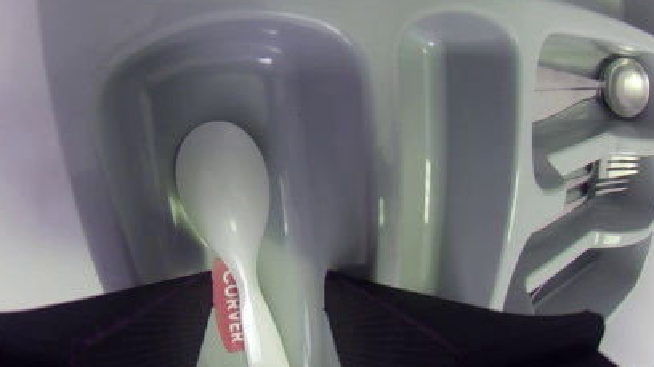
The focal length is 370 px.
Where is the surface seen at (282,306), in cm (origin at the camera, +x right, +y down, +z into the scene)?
(-1.7, 5.2, 14.5)

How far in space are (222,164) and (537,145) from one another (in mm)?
133

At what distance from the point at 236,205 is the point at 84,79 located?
6.8 centimetres

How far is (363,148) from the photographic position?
8.9cm

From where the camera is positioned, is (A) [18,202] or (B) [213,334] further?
(B) [213,334]

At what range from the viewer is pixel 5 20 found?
67 millimetres

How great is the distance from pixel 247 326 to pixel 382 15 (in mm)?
121

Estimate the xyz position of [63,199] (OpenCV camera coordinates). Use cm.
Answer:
(-8.1, 0.5, 9.1)

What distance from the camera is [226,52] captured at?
88mm

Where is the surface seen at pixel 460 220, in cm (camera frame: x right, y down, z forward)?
(5.0, 1.3, 12.9)

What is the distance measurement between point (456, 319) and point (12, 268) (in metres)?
0.135

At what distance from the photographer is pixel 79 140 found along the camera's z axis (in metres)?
0.063

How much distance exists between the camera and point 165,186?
0.106 m

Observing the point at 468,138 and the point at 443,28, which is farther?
the point at 468,138

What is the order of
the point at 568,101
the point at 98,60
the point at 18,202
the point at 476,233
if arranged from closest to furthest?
the point at 98,60, the point at 18,202, the point at 476,233, the point at 568,101

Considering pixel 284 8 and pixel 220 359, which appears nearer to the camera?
pixel 284 8

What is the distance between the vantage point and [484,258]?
0.123 m

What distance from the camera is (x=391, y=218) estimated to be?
0.316 feet

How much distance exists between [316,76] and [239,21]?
1.17 inches

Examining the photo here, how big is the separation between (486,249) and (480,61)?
64 mm

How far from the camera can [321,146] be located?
10.2 centimetres

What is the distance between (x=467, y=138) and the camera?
0.384ft

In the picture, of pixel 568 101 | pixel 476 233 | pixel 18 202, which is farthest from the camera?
pixel 568 101
